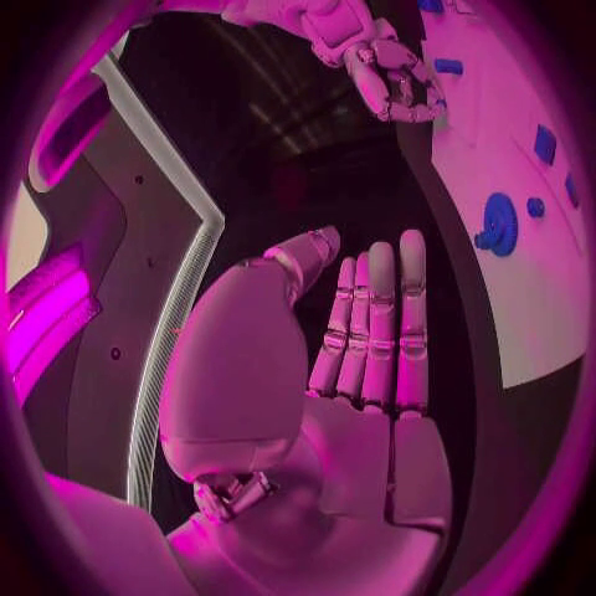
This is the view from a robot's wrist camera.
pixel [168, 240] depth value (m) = 1.33
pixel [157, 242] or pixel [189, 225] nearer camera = pixel [157, 242]
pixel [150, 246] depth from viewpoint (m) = 1.20
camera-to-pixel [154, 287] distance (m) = 1.24
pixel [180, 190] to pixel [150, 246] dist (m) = 0.58
